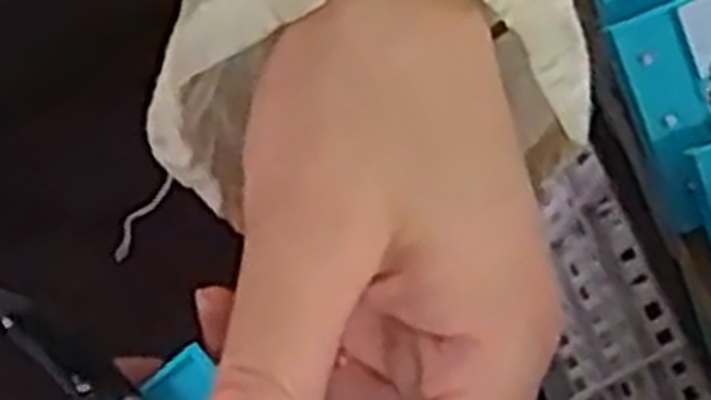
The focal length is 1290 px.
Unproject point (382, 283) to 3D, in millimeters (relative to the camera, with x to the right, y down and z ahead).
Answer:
(5, 16, 243)

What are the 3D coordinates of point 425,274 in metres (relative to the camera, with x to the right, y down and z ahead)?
(0.013, 0.014, 0.235)

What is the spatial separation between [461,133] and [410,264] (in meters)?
0.03

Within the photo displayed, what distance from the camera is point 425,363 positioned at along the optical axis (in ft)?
0.79

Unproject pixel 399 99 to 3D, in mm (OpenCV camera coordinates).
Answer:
(8, -18, 228)

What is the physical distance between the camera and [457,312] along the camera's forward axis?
234mm

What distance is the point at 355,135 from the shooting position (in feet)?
0.75

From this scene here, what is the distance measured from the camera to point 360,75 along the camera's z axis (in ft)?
0.76

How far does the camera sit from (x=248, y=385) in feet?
0.77

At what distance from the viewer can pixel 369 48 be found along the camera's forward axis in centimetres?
23.0

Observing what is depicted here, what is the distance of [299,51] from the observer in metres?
0.24

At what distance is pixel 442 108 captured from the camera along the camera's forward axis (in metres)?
0.23

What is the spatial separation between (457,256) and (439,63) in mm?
35

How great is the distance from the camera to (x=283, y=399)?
0.23m
